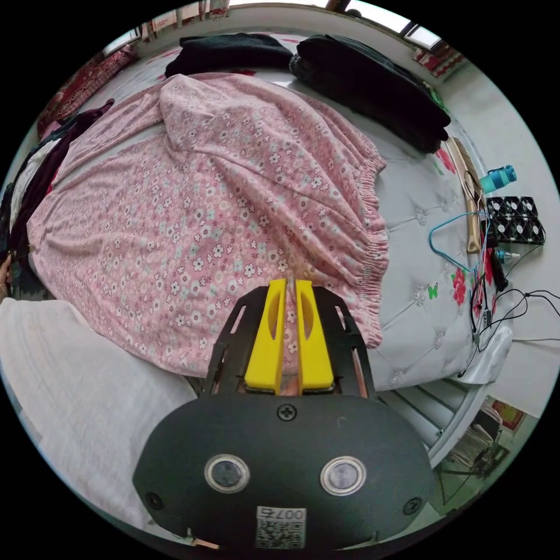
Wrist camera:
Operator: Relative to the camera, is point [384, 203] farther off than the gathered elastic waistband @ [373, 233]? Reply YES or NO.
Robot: YES
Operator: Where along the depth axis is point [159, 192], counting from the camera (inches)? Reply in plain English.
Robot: 7.2 inches or so.
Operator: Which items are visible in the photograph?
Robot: The photograph shows a pink floral garment, folded dark clothing, a white cloth, a blue hanger, black cables, a teal bottle and a black gripper with yellow jaws on or around a bed.
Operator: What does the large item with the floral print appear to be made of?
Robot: It appears to be made of soft woven or knitted fabric.
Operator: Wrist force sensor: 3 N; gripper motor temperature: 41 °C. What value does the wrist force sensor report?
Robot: The wrist force sensor reports 3 N.
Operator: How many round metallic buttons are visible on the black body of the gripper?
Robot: Two round buttons.
